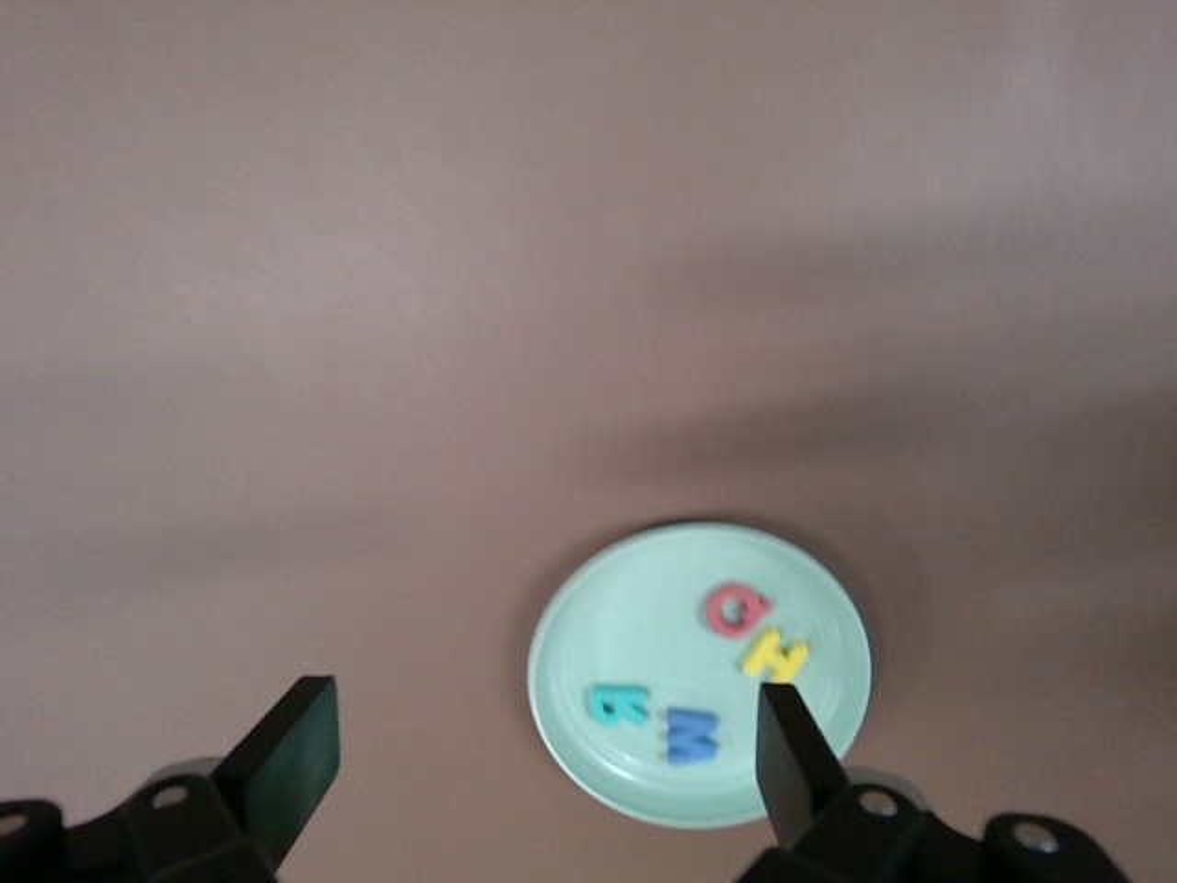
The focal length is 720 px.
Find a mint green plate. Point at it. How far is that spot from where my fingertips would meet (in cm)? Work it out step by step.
Where the fingertips would meet: at (549, 718), depth ≈ 16.4 cm
Mint green plate: at (622, 624), depth ≈ 43.5 cm
Forward = object depth − fingertip depth = 43.5 − 16.4 = 27.1 cm
Right of the fingertips ≈ 2.8 cm
Down from the fingertips ≈ 4.4 cm
Straight-line distance = √(forward² + right² + down²) = √(27.1² + 2.8² + 4.4²) = 27.6 cm
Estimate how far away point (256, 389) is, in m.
0.404
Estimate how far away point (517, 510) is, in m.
0.421
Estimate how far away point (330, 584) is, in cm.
43.4
